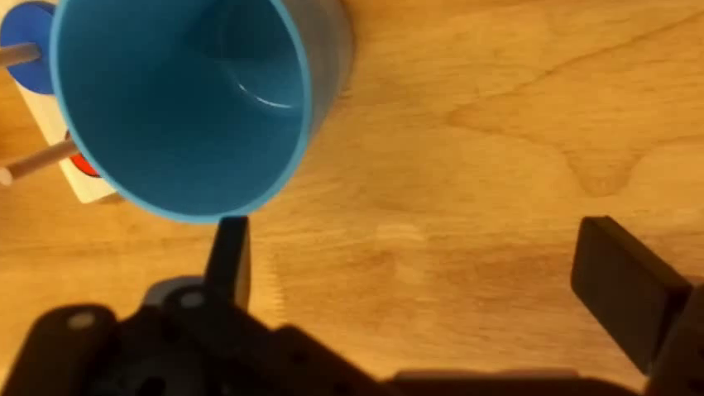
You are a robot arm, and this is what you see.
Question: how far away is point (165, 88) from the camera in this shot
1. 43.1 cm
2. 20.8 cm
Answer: 2

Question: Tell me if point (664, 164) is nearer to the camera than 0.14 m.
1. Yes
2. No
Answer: 2

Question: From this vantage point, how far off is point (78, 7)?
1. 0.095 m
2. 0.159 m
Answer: 2

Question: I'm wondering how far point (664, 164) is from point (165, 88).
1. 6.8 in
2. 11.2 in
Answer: 1

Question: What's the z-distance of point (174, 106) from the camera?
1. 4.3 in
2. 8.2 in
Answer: 2

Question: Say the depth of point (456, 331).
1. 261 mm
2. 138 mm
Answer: 1

